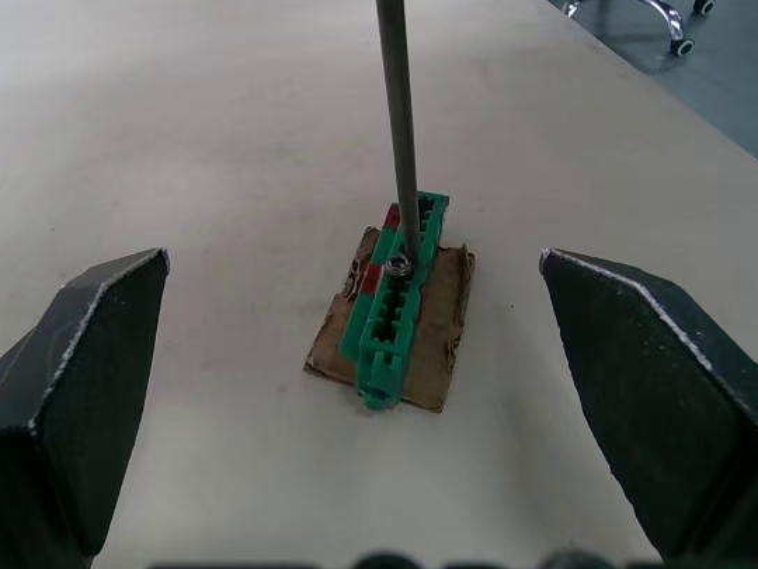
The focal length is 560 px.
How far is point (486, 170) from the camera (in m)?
0.147
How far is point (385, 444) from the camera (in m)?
0.098
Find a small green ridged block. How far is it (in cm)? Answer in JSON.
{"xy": [379, 332], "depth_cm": 10.1}
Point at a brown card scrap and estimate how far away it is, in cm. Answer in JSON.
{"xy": [445, 291], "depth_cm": 11.6}
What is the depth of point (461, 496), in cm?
9.0
